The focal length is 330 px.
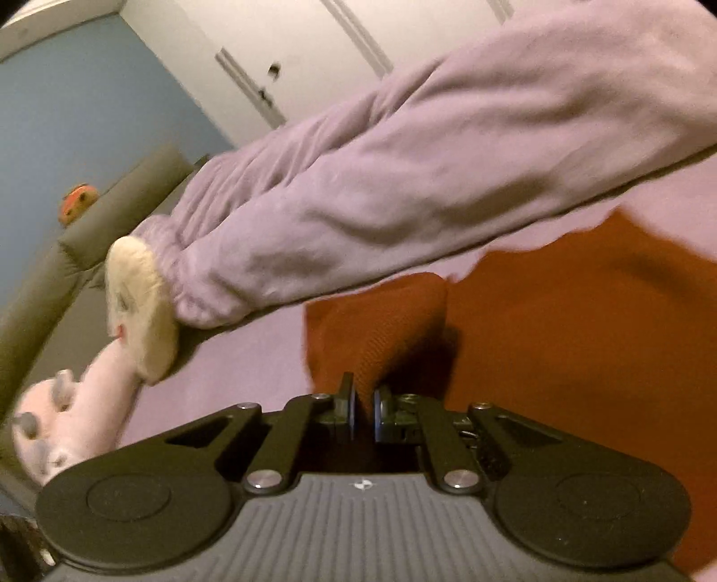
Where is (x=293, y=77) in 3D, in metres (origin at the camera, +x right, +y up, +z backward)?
(-0.443, 1.409, -1.727)

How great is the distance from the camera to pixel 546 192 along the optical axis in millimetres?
257

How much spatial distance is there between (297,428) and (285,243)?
1.167 feet

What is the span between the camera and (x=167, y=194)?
144.1 cm

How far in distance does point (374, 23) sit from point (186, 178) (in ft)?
4.509

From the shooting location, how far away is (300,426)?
8.0cm

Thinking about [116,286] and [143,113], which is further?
[143,113]

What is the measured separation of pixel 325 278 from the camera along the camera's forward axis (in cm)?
40.5

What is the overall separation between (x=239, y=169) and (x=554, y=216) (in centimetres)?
63.1

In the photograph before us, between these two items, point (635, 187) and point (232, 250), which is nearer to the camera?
point (635, 187)

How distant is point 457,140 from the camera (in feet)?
0.977

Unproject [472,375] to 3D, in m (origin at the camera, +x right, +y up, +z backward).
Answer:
(0.062, -0.042, -0.181)

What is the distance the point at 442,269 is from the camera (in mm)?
316

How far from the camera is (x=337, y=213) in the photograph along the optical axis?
364 millimetres

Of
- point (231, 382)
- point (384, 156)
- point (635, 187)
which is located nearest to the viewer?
point (635, 187)

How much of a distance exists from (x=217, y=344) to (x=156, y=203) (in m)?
1.277

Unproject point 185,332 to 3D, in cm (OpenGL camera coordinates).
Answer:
(-37.3, -6.6, -62.9)

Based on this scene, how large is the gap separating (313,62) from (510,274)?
2042 millimetres

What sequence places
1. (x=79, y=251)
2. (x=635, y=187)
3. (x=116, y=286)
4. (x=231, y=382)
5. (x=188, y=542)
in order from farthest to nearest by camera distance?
1. (x=79, y=251)
2. (x=116, y=286)
3. (x=231, y=382)
4. (x=635, y=187)
5. (x=188, y=542)

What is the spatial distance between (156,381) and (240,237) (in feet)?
1.296

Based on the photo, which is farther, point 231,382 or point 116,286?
point 116,286

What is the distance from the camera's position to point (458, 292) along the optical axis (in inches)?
10.34

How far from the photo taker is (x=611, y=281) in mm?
176
